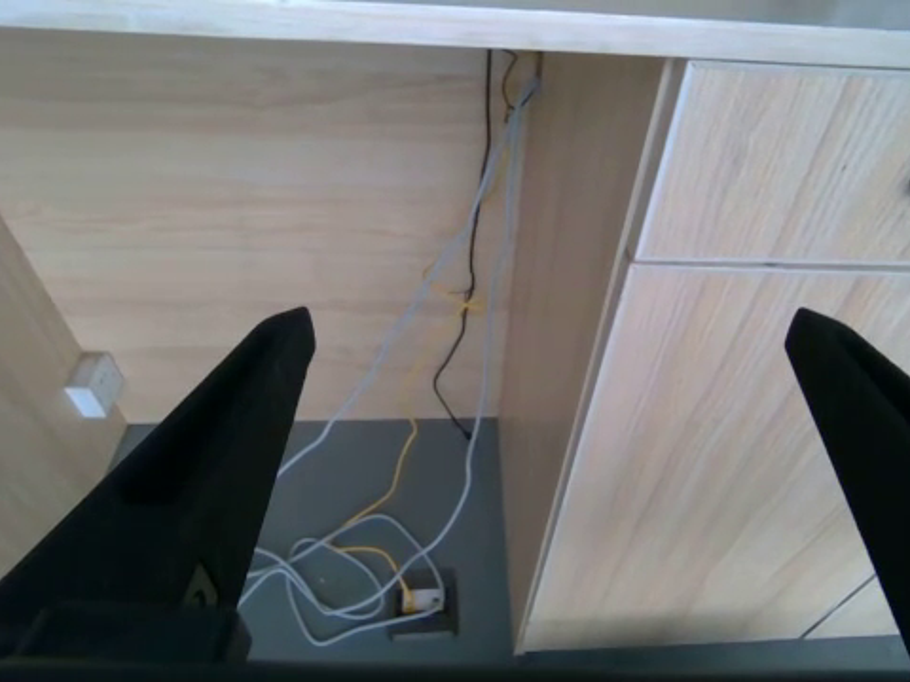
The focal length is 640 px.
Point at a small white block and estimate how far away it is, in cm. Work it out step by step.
Position in the image: (95, 387)
Opposite edges: (79, 414), (109, 357)
Size in pixels = sqrt((109 - 79)^2 + (414 - 357)^2) = 64 px
Actual size: about 11.0 cm
Distance = focal length * actual size / size in pixels = 640 * 11.0 / 64 = 110.0 cm
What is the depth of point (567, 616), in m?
0.873
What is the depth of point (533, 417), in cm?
79.4
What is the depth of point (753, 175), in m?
0.373
